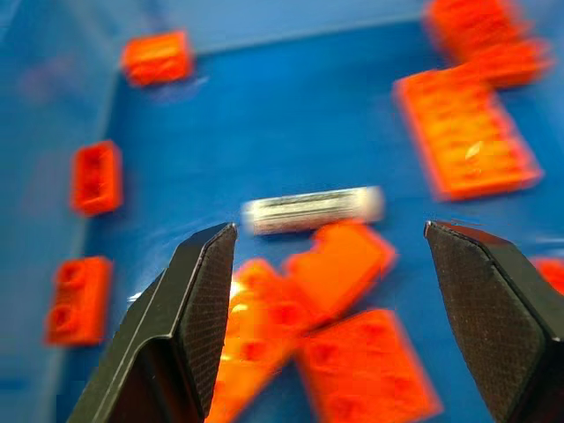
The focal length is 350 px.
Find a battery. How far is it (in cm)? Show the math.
Position in the image: (293, 213)
Edges: (243, 219), (383, 202)
Apparent size = sqrt((383 - 243)^2 + (219 - 202)^2) = 141 px
Real size: about 6.2 cm
Depth = focal length * real size / apparent size = 350 * 6.2 / 141 = 15.4 cm
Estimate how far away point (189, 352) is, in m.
0.06
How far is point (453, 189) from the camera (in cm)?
14.4
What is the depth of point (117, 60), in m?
0.21
